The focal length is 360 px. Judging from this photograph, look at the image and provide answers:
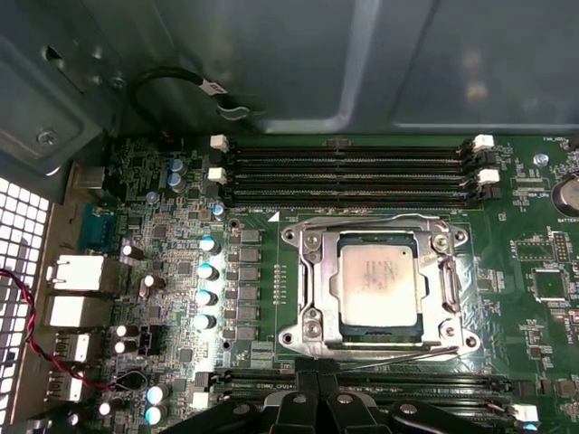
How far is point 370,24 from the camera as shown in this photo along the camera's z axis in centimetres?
14.1

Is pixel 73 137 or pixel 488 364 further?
pixel 488 364

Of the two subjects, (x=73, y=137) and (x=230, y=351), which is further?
(x=230, y=351)

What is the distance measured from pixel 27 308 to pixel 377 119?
20.0 centimetres

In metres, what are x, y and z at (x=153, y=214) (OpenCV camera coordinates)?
(-0.079, -0.004, 0.210)

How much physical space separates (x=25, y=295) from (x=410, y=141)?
20.2cm

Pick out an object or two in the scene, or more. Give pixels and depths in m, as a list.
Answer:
- cpu cover (312,299): 0.188 m

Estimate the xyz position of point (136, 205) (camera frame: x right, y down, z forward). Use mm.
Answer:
(-90, -10, 211)

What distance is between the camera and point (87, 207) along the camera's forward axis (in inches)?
7.86

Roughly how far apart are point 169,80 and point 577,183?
22.5 cm

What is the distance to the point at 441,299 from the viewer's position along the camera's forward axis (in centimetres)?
18.3

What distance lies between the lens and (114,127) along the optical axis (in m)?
0.182

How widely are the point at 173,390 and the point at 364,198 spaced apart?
14.5 cm

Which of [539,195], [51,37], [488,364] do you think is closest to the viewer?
[51,37]

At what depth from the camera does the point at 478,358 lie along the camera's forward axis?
18.1 cm

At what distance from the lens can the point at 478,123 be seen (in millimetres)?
206

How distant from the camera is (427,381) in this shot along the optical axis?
0.580ft

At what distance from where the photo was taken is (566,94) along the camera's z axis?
7.03 inches
